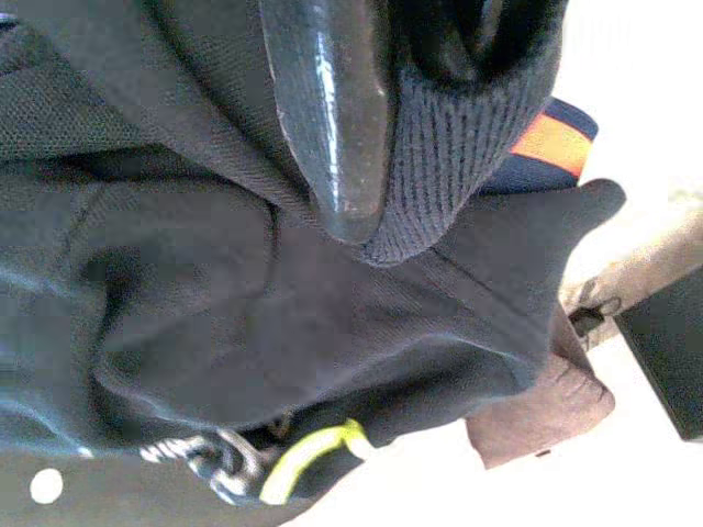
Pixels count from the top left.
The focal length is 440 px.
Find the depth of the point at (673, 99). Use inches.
Approximately 33.4 in
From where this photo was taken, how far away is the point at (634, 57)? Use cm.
Approximately 79.5 cm
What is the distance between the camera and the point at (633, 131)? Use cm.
Approximately 88.3 cm
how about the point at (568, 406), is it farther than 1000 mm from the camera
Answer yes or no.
No
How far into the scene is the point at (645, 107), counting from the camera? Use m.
Approximately 0.854 m
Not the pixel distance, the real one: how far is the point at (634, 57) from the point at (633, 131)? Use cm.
Approximately 15.0 cm
